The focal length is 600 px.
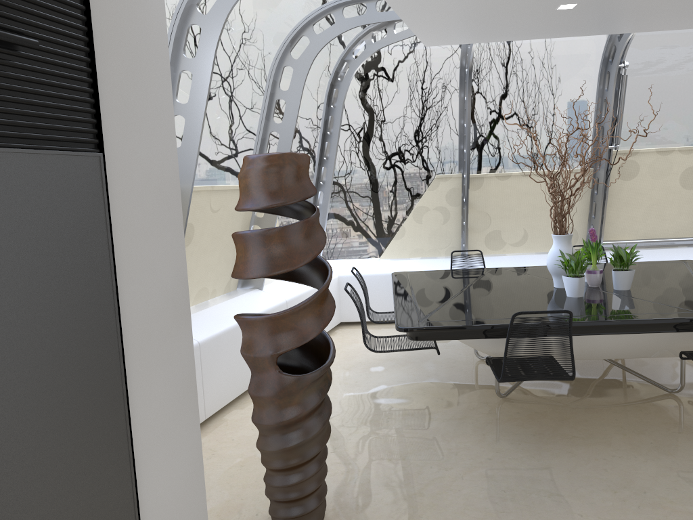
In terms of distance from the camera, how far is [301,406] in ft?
9.16

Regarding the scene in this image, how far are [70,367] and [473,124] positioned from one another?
5974 millimetres

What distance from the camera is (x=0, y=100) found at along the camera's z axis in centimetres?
155

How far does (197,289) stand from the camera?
16.6 feet

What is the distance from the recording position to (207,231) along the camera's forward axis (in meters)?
4.93

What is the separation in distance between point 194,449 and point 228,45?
3.25 meters

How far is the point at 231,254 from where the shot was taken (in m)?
5.48

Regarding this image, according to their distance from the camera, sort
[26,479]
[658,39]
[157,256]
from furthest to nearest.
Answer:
1. [658,39]
2. [157,256]
3. [26,479]

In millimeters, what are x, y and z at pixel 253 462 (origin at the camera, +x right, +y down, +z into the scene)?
(-575, 1251, 3705)

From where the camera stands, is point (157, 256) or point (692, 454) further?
point (692, 454)

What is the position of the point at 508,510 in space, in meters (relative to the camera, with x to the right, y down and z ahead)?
(0.82, 1.26, 3.03)

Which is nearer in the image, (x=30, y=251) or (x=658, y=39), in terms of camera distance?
(x=30, y=251)

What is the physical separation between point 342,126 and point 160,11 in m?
4.89

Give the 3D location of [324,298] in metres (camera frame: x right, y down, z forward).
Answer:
(-0.10, 0.18, 2.82)

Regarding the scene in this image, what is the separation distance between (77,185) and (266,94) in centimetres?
387

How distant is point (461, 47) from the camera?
6448mm

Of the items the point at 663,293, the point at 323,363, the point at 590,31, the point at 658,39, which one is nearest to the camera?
the point at 323,363

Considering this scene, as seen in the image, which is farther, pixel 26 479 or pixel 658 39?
pixel 658 39

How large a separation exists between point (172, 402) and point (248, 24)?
3364 mm

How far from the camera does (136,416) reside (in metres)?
2.05

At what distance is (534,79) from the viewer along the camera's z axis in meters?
6.70

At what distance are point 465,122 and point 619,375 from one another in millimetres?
3209

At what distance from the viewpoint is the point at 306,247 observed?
2.73 m
